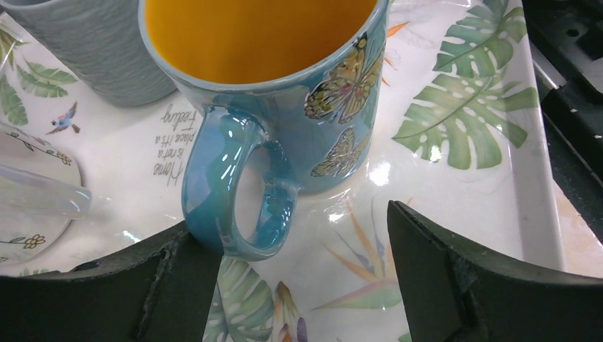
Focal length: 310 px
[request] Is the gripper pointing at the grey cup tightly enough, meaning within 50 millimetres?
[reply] no
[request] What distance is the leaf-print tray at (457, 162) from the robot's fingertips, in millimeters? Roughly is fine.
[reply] 103
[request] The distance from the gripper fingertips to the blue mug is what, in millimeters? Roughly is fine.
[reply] 61
